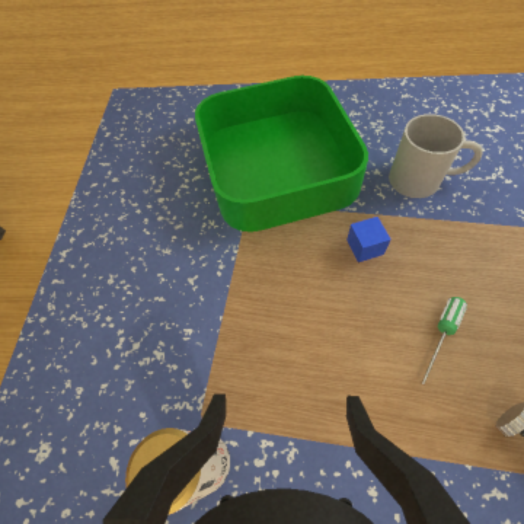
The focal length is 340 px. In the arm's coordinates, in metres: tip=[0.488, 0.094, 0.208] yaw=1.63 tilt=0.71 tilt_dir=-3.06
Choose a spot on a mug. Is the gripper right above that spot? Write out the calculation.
Mug: at (425, 166)
Spot straight below the gripper: (289, 427)
Error right in the picture ≈ 0.182 m
Error up in the picture ≈ 0.312 m
Picture right, in the arm's axes = (cos(yaw), sin(yaw)) = (cos(1.63), sin(1.63)) = (-0.059, 0.998)
Picture up, in the arm's axes = (-sin(yaw), cos(yaw)) = (-0.998, -0.059)
Move = error right × picture right + error up × picture up = 0.182 × (-0.059, 0.998) + 0.312 × (-0.998, -0.059) = (-0.322, 0.163) m
Goal = tip + move = (0.488, 0.094) + (-0.322, 0.163) = (0.166, 0.257) m
Distance to move = √((-0.322)² + 0.163²) = 0.361 m
Lined up (within 0.02 m)? 0.361 ≥ 0.02, so no
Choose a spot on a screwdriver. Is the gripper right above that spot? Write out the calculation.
Screwdriver: at (449, 325)
Spot straight below the gripper: (289, 427)
Error right in the picture ≈ 0.184 m
Error up in the picture ≈ 0.107 m
Picture right, in the arm's axes = (cos(yaw), sin(yaw)) = (cos(1.63), sin(1.63)) = (-0.059, 0.998)
Picture up, in the arm's axes = (-sin(yaw), cos(yaw)) = (-0.998, -0.059)
Move = error right × picture right + error up × picture up = 0.184 × (-0.059, 0.998) + 0.107 × (-0.998, -0.059) = (-0.118, 0.177) m
Goal = tip + move = (0.488, 0.094) + (-0.118, 0.177) = (0.370, 0.271) m
Distance to move = √((-0.118)² + 0.177²) = 0.213 m
Lined up (within 0.02 m)? 0.213 ≥ 0.02, so no
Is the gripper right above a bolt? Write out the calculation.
Bolt: at (521, 424)
Spot straight below the gripper: (289, 427)
Error right in the picture ≈ 0.223 m
Error up in the picture ≈ 0.004 m
Picture right, in the arm's axes = (cos(yaw), sin(yaw)) = (cos(1.63), sin(1.63)) = (-0.059, 0.998)
Picture up, in the arm's axes = (-sin(yaw), cos(yaw)) = (-0.998, -0.059)
Move = error right × picture right + error up × picture up = 0.223 × (-0.059, 0.998) + 0.004 × (-0.998, -0.059) = (-0.017, 0.222) m
Goal = tip + move = (0.488, 0.094) + (-0.017, 0.222) = (0.471, 0.316) m
Distance to move = √((-0.017)² + 0.222²) = 0.223 m
Lined up (within 0.02 m)? 0.223 ≥ 0.02, so no
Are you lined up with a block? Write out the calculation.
Block: at (367, 239)
Spot straight below the gripper: (289, 427)
Error right in the picture ≈ 0.099 m
Error up in the picture ≈ 0.214 m
Picture right, in the arm's axes = (cos(yaw), sin(yaw)) = (cos(1.63), sin(1.63)) = (-0.059, 0.998)
Picture up, in the arm's axes = (-sin(yaw), cos(yaw)) = (-0.998, -0.059)
Move = error right × picture right + error up × picture up = 0.099 × (-0.059, 0.998) + 0.214 × (-0.998, -0.059) = (-0.219, 0.086) m
Goal = tip + move = (0.488, 0.094) + (-0.219, 0.086) = (0.269, 0.180) m
Distance to move = √((-0.219)² + 0.086²) = 0.235 m
Lined up (within 0.02 m)? 0.235 ≥ 0.02, so no
